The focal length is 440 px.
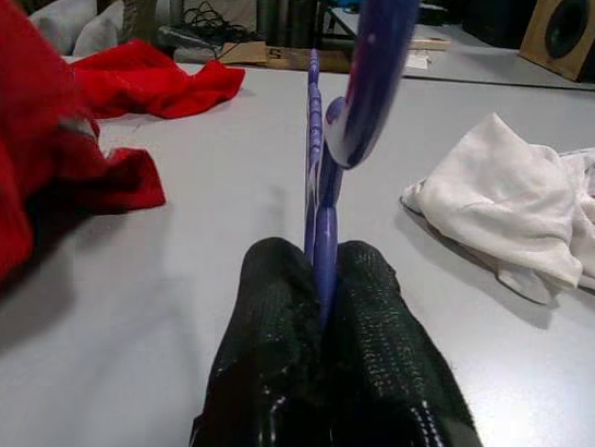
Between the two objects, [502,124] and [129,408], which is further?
[502,124]

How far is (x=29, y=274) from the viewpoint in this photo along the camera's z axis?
0.854 ft

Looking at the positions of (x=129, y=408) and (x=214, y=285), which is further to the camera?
(x=214, y=285)

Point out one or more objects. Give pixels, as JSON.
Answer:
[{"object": "hanger", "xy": [318, 165]}]

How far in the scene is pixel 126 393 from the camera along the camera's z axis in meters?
0.203

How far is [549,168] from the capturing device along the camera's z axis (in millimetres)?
329

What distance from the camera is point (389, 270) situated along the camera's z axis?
8.4 centimetres

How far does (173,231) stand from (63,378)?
129 millimetres

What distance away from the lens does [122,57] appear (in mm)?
544

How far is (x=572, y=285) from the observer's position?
0.283 metres

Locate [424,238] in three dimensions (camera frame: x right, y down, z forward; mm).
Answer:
(97, 12, 340)

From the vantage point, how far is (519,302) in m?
0.290

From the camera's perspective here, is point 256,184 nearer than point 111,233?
No

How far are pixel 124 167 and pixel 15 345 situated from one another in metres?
0.142

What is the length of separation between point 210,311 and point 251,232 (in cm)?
8.3

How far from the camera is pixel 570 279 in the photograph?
11.18 inches

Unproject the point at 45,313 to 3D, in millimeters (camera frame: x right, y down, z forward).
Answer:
(-139, 50, 236)

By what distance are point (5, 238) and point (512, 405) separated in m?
0.249
